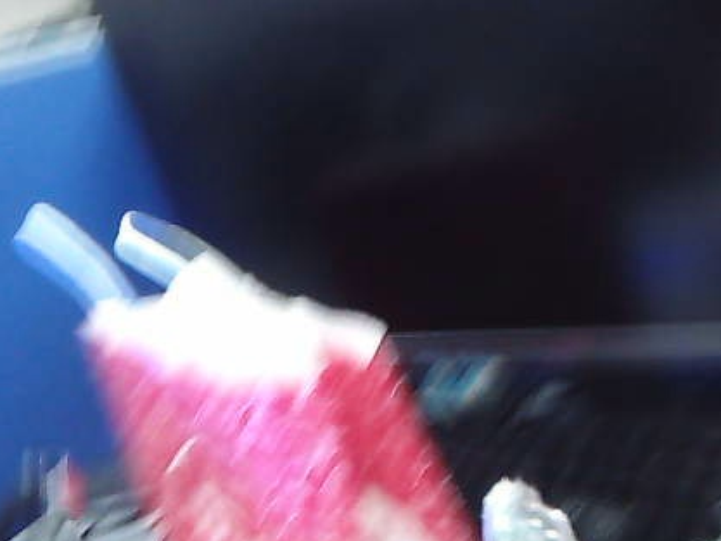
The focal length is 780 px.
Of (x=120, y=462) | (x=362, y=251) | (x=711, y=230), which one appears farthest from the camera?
(x=120, y=462)

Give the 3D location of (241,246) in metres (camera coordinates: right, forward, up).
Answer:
(-0.097, 0.636, 0.020)

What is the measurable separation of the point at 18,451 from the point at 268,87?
49.2 cm

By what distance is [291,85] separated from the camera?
0.55 metres

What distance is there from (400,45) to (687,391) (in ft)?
1.10

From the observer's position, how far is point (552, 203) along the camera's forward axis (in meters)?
0.49

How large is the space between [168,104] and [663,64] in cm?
36.3

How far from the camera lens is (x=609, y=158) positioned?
46.5cm

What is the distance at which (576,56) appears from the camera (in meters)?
0.45

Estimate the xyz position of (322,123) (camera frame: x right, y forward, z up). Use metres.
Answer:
(-0.027, 0.547, 0.104)

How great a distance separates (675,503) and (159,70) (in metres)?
0.47

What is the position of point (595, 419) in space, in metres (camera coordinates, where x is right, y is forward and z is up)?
(0.177, 0.605, -0.112)

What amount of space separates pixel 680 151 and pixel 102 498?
61.7 cm

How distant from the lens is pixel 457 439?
637 millimetres

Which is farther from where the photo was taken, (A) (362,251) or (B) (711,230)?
(A) (362,251)

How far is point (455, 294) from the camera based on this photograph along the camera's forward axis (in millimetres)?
559

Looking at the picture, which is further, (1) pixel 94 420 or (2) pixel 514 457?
(1) pixel 94 420

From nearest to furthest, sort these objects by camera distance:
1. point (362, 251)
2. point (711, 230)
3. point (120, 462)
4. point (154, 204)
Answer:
point (711, 230) < point (362, 251) < point (120, 462) < point (154, 204)

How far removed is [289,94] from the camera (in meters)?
0.55

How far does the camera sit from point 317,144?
0.56 meters

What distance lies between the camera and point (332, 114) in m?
0.54

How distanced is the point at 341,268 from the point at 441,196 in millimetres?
109

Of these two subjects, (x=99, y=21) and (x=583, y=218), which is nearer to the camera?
(x=583, y=218)
